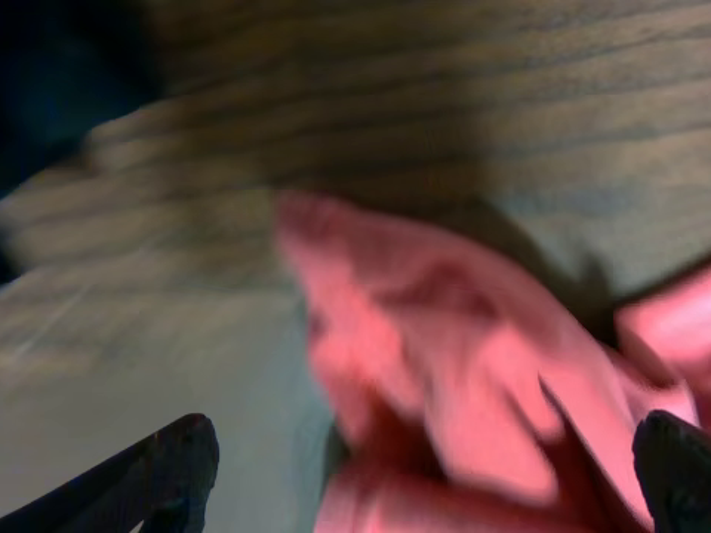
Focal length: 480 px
Q1. If someone blew on the fabric at (54, 71) from the side facing away from the middle of the photo, which way would it drift in the image, left or right?
A1. right

Q2. Would tapping the fabric at (54, 71) from the right move it closer to the middle of the image?
A2. no

